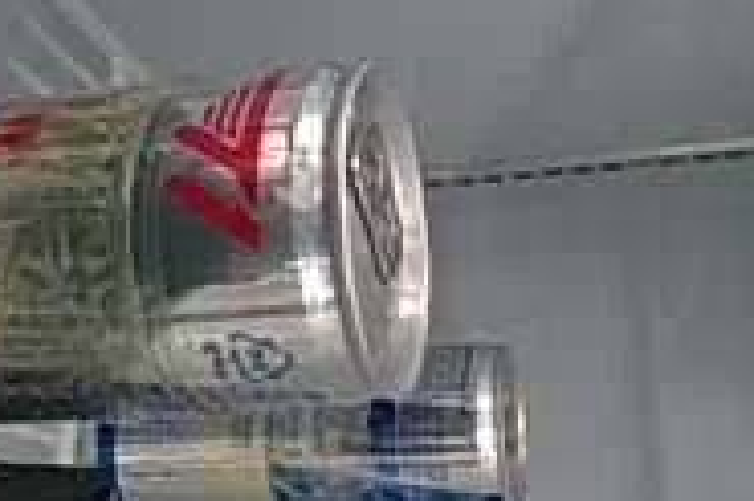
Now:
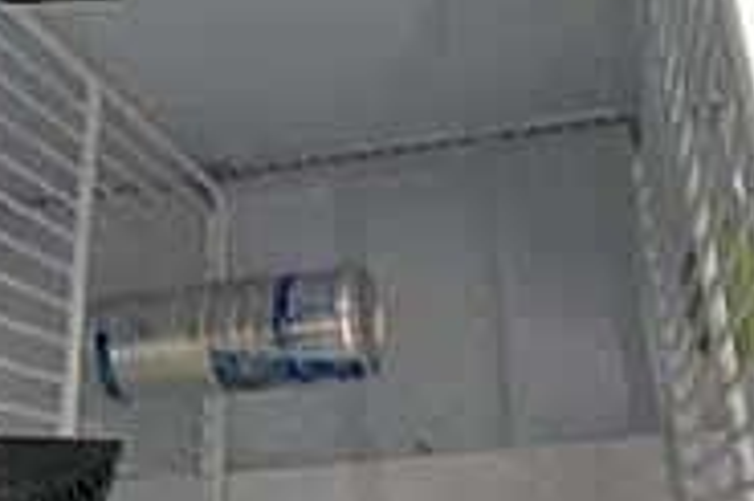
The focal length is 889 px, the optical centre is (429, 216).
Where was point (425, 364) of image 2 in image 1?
[546, 463]
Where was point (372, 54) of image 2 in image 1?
[514, 35]
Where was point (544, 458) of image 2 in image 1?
out of view
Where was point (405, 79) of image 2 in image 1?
[551, 74]
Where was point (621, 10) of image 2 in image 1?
out of view
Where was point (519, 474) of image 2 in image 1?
out of view
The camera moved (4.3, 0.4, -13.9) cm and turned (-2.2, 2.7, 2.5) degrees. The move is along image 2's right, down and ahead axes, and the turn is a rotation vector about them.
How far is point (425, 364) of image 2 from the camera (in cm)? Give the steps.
In image 1: (546, 463)
Lens distortion: small
Corrected for the turn = (546, 463) rotated by (2.2, -2.7, -2.5) degrees = (512, 421)
Shift in x = 512 - 425 = 87 px
Pixels from centre = 512 - 429 = 83 px
Depth = (focal length · move right - pixels from centre · move ahead) / shift = (889 · 4.3 - 83 · (-13.9)) / 87 = (3822.7 - (-1153.7)) / 87 = 4976.4 / 87 = 57.2 cm
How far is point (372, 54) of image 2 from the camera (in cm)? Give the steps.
In image 1: (514, 35)
Lens distortion: small
Corrected for the turn = (514, 35) rotated by (2.2, -2.7, -2.5) degrees = (464, -3)
Shift in x = 464 - 372 = 92 px
Pixels from centre = 464 - 429 = 35 px
Depth = (focal length · move right - pixels from centre · move ahead) / shift = (889 · 4.3 - 35 · (-13.9)) / 92 = (3822.7 - (-486.5)) / 92 = 4309.2 / 92 = 46.8 cm
